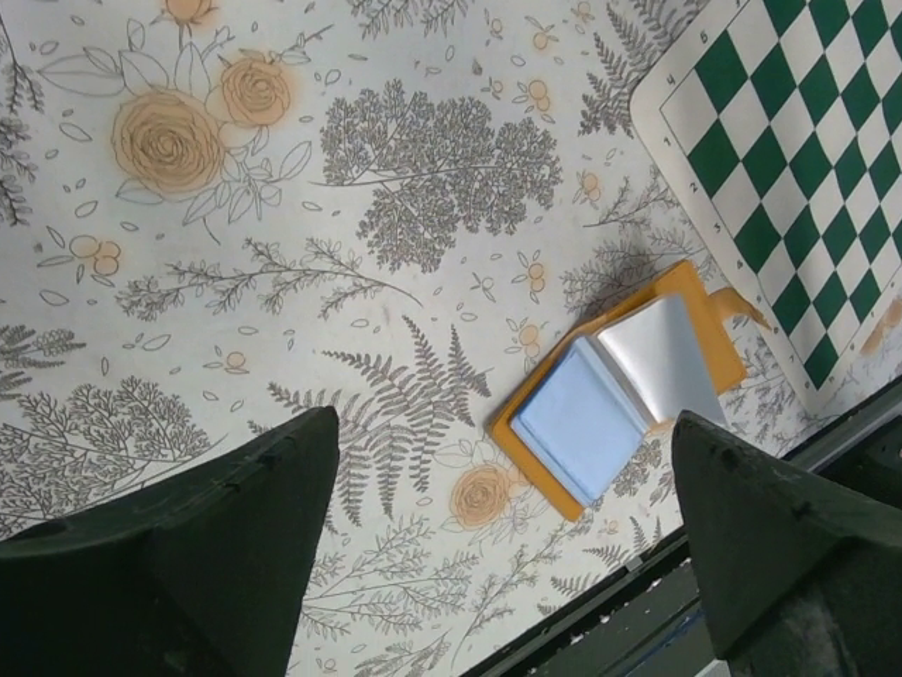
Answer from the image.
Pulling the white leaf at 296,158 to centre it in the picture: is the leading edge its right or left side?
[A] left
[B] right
[B] right
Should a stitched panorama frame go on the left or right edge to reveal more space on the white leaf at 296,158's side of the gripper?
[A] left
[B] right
[A] left
